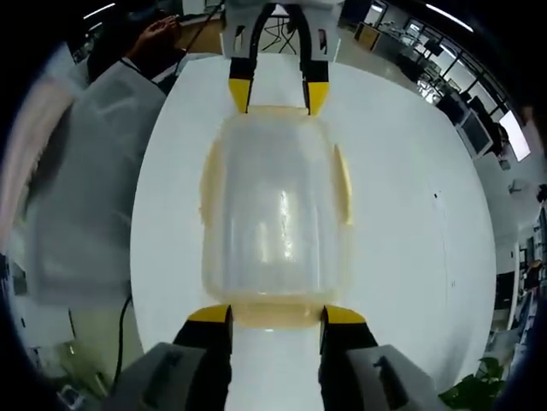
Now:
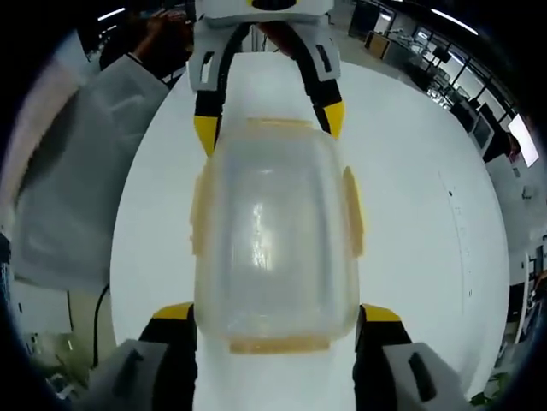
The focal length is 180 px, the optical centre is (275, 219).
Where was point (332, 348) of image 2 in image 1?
hidden
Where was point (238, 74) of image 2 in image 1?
hidden
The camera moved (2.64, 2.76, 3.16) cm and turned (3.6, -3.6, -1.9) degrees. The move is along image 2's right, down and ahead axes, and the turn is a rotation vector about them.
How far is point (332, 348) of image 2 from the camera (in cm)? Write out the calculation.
Same point in image 1: hidden, so can't triangulate
Estimated depth ≈ 15.0 cm
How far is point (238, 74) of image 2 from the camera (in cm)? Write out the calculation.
Same point in image 1: hidden, so can't triangulate
Estimated depth ≈ 30.0 cm
